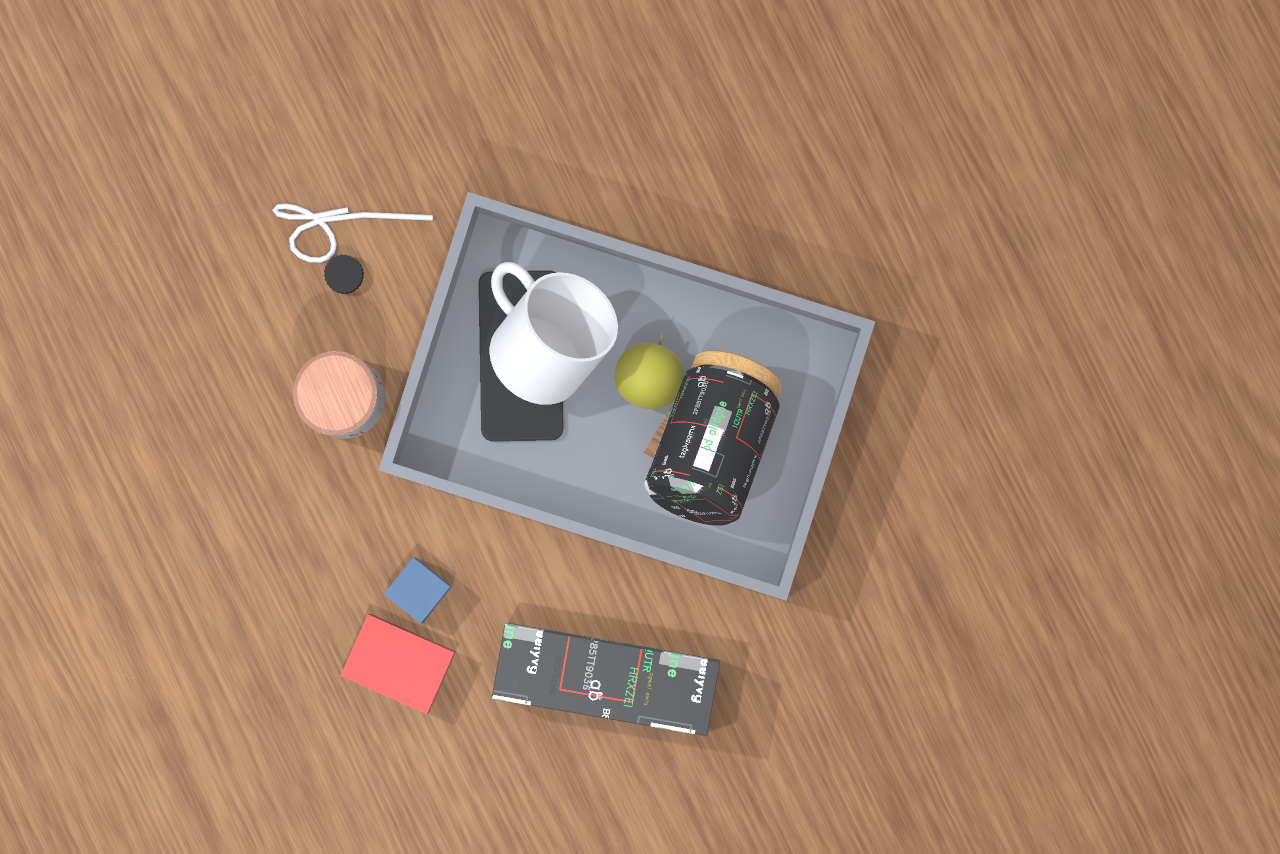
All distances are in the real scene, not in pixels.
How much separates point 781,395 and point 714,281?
0.137 meters

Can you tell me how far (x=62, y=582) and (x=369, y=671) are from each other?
0.295m

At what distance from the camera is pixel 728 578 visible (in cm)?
351.1

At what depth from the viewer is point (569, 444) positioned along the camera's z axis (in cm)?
358.8

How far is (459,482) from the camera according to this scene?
3.588 metres

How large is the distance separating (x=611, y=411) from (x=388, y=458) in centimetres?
21.4

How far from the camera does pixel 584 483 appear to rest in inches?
141.21

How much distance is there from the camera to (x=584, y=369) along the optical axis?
137.49 inches

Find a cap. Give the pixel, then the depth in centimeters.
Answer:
(343, 274), 358.2 centimeters

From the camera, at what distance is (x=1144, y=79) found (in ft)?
11.802

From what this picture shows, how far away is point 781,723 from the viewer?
11.750 feet

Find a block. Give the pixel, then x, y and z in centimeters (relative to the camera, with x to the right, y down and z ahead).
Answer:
(398, 663), at (-21.6, 21.2, 354.9)

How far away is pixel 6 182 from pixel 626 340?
58.2cm

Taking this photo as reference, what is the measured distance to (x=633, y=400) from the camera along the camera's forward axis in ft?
11.623

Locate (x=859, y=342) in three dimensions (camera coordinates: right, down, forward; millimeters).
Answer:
(195, -75, 3517)

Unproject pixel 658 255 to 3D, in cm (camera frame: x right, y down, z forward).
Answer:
(1.6, -15.2, 352.1)
